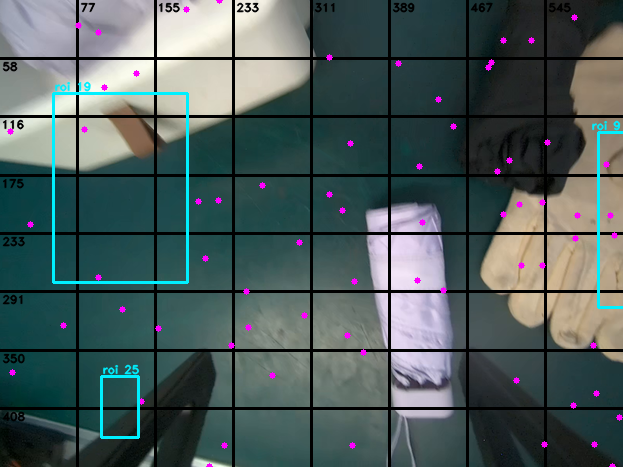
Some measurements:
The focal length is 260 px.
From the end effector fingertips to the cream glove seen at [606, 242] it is 27.1 centimetres.
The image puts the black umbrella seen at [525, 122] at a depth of 20.7 centimetres.
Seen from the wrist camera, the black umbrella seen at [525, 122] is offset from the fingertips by 14.7 centimetres right.
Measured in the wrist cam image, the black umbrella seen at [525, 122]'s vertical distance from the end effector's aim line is 6.2 centimetres up.
